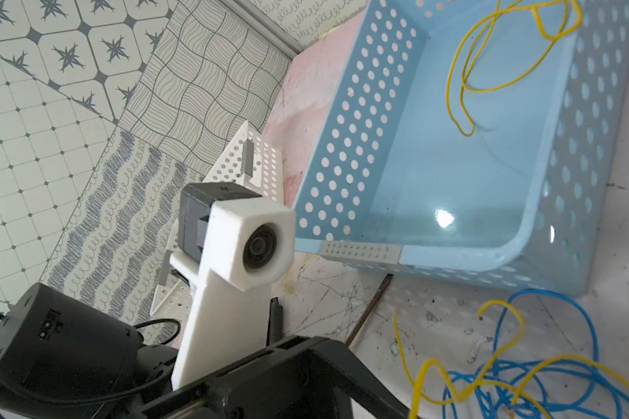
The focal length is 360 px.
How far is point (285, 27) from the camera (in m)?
0.782
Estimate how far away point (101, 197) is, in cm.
68.4
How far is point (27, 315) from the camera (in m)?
0.171
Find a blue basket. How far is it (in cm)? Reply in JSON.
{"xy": [482, 208], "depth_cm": 26.4}
